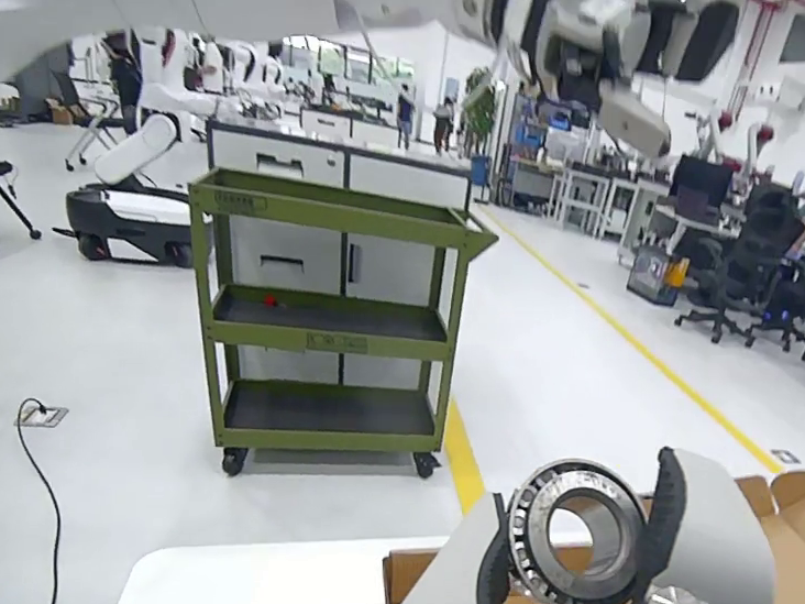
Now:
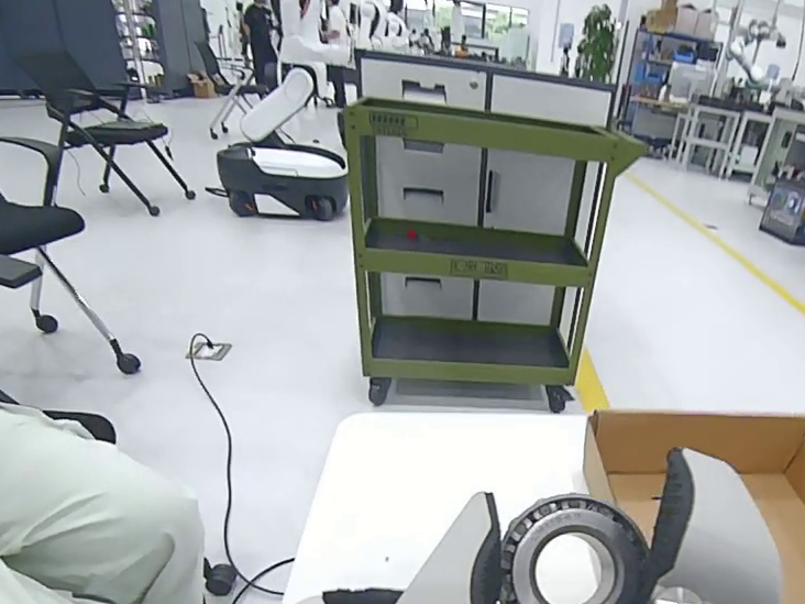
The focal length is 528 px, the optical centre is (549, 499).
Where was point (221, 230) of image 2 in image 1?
[67, 276]
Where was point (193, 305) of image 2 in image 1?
[26, 364]
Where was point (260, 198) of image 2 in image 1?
[113, 242]
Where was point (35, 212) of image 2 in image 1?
out of view
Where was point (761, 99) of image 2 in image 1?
[629, 167]
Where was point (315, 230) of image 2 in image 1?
[173, 278]
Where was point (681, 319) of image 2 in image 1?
[552, 379]
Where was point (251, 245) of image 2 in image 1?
[99, 294]
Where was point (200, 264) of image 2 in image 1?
[37, 316]
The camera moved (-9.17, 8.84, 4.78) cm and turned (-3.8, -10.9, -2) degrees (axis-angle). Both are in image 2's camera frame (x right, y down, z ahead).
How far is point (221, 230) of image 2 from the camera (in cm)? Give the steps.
Same point in image 1: (67, 276)
Lens distortion: too large to triangulate
Depth ≈ 260.7 cm
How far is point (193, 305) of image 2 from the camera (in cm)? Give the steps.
Same point in image 1: (26, 364)
Lens distortion: too large to triangulate
Depth ≈ 195.6 cm
